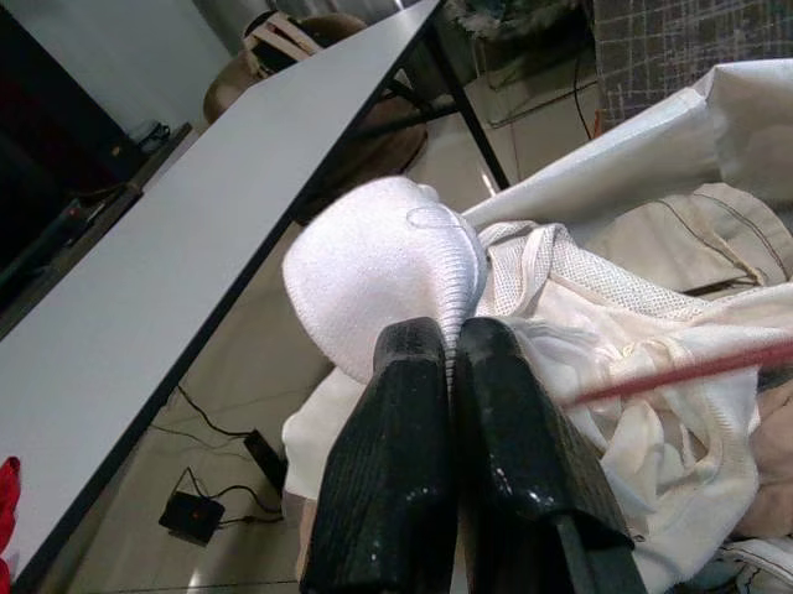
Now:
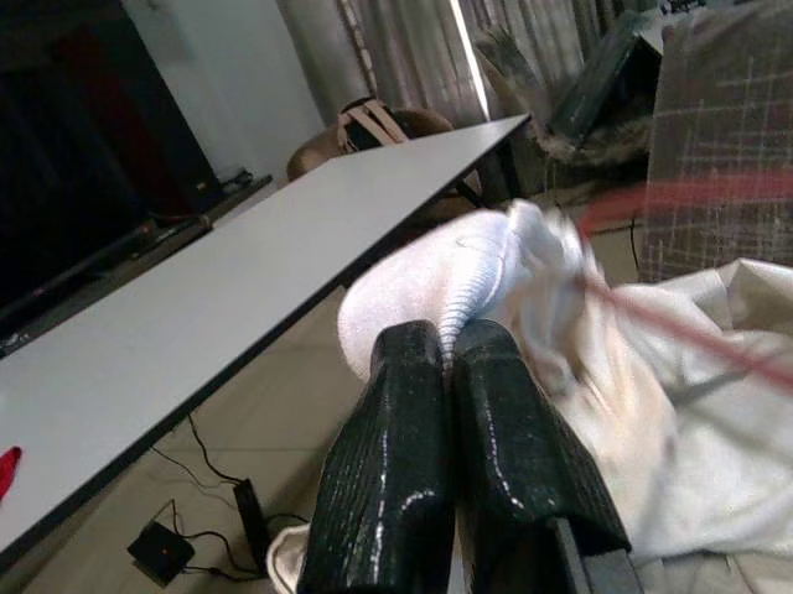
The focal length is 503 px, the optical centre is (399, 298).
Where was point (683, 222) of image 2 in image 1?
[639, 58]
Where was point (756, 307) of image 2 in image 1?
[736, 118]
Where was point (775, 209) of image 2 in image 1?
[733, 19]
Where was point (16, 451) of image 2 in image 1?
[13, 461]
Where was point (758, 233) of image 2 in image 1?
[719, 50]
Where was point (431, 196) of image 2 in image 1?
[367, 99]
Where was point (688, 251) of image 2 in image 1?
[648, 89]
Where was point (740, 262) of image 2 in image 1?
[717, 69]
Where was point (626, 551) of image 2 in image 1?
on the gripper
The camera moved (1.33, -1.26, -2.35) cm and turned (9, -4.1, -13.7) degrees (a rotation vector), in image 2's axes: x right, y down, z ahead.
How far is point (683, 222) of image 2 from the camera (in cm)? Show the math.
Match in image 1: (639, 58)
Lens distortion: small
Corrected for the turn = (639, 58) rotated by (-9, 4.1, 13.7) degrees = (712, 206)
Parallax in x = 712 - 683 = 29 px
Pixels from centre = 712 - 399 = 313 px
Depth = (focal length * move right - pixels from centre * move ahead) / parallax = (503 * 1.33 - 313 * (-2.35)) / 29 = (668.99 - (-735.55)) / 29 = 1404.54 / 29 = 48.4 cm
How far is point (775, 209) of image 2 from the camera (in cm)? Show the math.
Match in image 1: (733, 19)
Lens distortion: small
Corrected for the turn = (733, 19) rotated by (-9, 4.1, 13.7) degrees = (813, 190)
Parallax in x = 813 - 775 = 38 px
Pixels from centre = 813 - 399 = 414 px
Depth = (focal length * move right - pixels from centre * move ahead) / parallax = (503 * 1.33 - 414 * (-2.35)) / 38 = (668.99 - (-972.9)) / 38 = 1641.89 / 38 = 43.2 cm
